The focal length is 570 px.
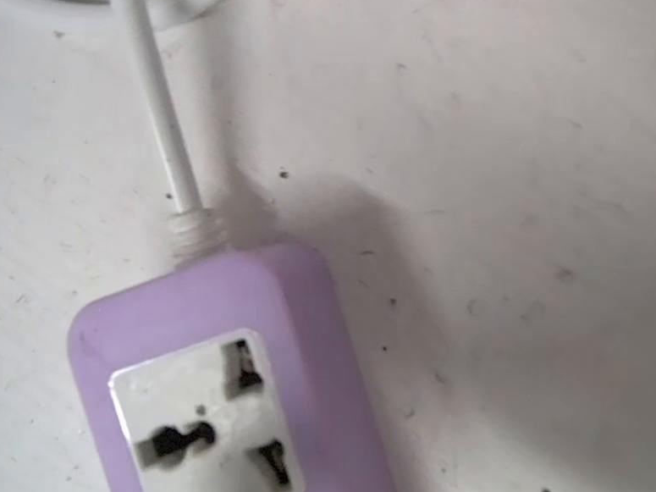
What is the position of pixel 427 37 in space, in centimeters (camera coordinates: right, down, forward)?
(2.4, -4.5, 13.1)

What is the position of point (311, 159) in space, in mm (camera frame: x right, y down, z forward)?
(-3, -19, 140)

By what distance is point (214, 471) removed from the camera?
119mm

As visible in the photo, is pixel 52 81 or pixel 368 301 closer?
pixel 368 301

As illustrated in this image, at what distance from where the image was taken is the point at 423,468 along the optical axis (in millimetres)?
136

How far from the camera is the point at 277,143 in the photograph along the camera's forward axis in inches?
5.58

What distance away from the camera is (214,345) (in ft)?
0.385

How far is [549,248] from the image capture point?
12.5cm

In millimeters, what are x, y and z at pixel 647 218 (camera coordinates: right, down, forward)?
(72, -6, 119)

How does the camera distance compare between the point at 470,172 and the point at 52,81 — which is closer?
the point at 470,172

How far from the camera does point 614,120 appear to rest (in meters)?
0.120

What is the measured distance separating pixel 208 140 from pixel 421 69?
55 mm

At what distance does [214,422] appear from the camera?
118 millimetres

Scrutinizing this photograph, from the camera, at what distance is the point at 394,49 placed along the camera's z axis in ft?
0.436

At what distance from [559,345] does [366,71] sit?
75 mm

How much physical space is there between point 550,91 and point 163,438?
4.36 inches

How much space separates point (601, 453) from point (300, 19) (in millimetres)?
119

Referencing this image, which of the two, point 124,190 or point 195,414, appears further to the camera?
point 124,190

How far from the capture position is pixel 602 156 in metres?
0.121

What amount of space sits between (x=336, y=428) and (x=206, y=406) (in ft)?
0.087
